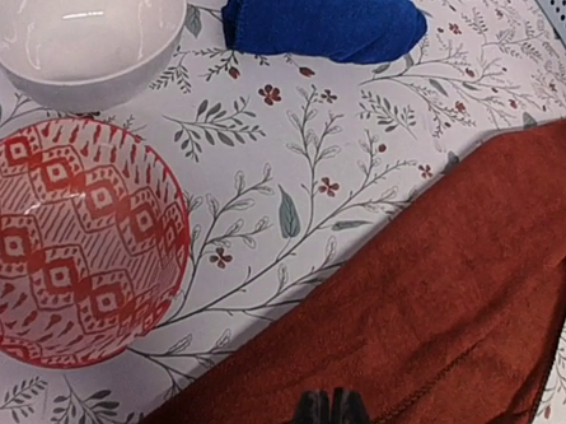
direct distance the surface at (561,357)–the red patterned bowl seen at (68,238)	14.2 in
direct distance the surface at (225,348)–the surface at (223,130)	5.4 in
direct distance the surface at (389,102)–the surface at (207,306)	8.3 in
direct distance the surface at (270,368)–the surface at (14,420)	5.7 in
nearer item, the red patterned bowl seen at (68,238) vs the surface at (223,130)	The red patterned bowl seen at (68,238)
